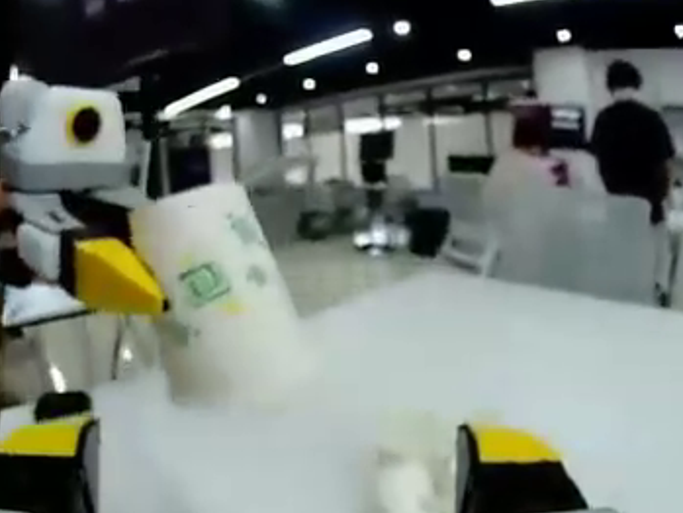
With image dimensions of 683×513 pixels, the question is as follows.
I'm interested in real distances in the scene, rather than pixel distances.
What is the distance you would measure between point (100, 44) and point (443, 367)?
2.692ft

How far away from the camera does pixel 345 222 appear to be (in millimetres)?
5847

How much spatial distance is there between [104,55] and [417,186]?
530.5 centimetres

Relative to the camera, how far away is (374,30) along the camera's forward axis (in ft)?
13.971

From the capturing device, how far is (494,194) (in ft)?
7.118

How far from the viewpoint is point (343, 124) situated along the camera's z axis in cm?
573.0

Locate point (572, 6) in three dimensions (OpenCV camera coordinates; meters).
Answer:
(2.791, -2.744, 3.573)

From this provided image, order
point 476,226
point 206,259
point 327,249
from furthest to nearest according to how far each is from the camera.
1. point 327,249
2. point 476,226
3. point 206,259

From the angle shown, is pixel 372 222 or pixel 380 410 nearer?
pixel 380 410

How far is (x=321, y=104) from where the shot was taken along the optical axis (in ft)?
18.832

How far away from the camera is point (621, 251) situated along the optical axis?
91.2cm

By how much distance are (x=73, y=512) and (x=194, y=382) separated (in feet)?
0.292

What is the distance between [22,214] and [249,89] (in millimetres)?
6238

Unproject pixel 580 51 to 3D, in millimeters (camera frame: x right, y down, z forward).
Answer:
(3041, -2400, 4018)

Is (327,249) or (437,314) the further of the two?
(327,249)

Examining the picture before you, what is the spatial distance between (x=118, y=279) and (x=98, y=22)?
0.678 meters

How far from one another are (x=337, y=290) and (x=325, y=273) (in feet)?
1.945

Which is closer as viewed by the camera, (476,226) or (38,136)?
(38,136)

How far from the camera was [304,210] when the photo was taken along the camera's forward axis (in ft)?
19.113

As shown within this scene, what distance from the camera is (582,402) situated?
52.3cm

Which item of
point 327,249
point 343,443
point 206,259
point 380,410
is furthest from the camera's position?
point 327,249

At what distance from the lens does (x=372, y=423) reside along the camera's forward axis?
531mm

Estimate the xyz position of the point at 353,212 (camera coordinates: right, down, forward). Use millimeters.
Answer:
(172, -618, 5846)
